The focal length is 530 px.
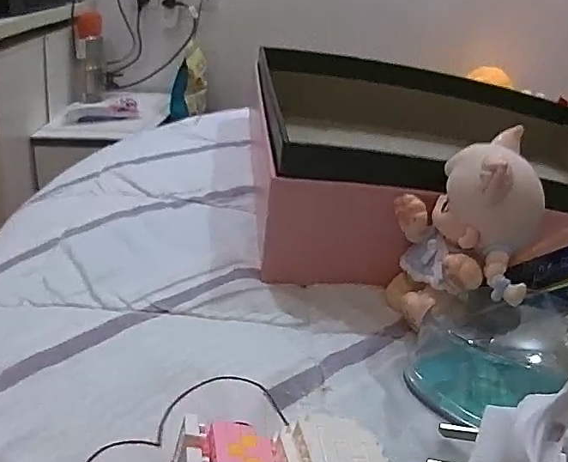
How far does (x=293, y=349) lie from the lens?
172 mm

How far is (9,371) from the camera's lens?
146 mm

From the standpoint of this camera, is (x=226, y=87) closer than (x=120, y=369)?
No

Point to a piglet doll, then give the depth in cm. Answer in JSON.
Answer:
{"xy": [470, 220], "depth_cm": 16.8}

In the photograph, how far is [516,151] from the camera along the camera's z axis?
0.592 ft

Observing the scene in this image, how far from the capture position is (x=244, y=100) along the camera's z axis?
4.889 ft

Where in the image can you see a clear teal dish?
(492, 361)

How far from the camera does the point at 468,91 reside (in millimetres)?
413

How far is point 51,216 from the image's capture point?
0.239 metres

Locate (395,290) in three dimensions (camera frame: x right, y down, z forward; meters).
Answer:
(0.044, 0.023, 0.204)

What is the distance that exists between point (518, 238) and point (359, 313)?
0.217 ft

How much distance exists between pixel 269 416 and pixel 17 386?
0.256 ft

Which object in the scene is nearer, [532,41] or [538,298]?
[538,298]

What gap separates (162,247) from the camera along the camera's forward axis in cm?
22.0

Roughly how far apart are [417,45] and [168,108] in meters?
0.682

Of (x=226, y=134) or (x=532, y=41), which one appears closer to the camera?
(x=226, y=134)

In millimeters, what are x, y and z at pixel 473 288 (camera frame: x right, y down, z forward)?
(63, 17, 169)

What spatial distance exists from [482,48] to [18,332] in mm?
1463

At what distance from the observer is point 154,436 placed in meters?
0.132
